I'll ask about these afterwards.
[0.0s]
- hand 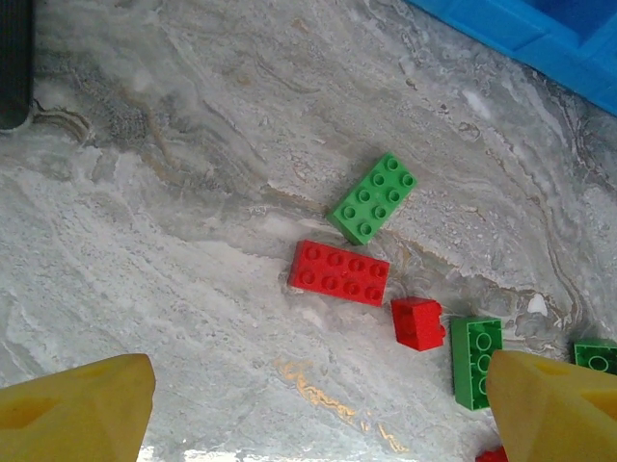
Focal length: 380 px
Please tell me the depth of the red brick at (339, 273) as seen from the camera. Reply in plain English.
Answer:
The camera sees the red brick at (339, 273) at a depth of 255 mm.
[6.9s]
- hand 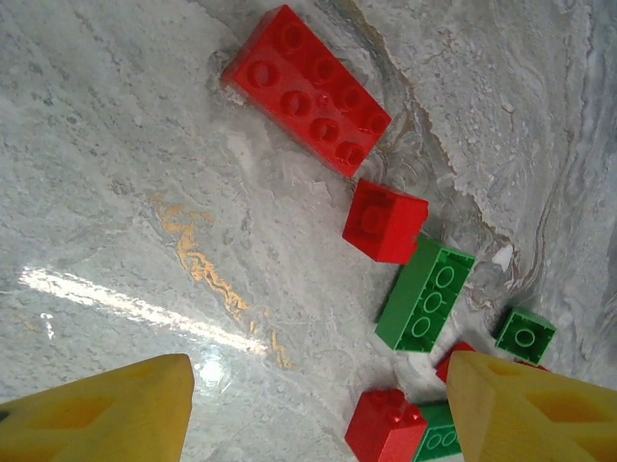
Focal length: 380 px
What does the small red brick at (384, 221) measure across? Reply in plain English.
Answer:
The real width of the small red brick at (384, 221) is roughly 36 mm.
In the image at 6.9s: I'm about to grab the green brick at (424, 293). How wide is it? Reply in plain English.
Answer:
In reality, the green brick at (424, 293) is 38 mm wide.
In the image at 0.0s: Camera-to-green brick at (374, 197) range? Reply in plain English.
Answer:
The green brick at (374, 197) has a depth from the camera of 264 mm.
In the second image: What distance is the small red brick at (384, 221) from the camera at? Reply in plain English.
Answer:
Measured from the camera, the small red brick at (384, 221) is 169 mm away.
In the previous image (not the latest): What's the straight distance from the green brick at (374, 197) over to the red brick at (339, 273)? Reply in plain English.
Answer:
The distance separating the green brick at (374, 197) and the red brick at (339, 273) is roughly 58 mm.
